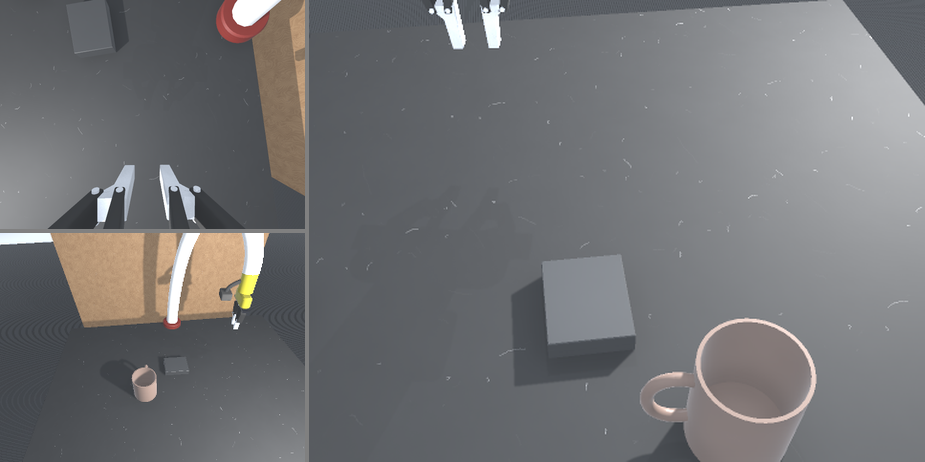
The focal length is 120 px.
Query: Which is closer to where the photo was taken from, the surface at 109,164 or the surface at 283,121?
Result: It looks like the surface at 109,164 is nearer.
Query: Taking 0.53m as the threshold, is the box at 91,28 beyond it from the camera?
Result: No.
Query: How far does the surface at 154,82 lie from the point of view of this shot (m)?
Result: Close to 0.246m.
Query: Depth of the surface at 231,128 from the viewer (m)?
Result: 0.247m.
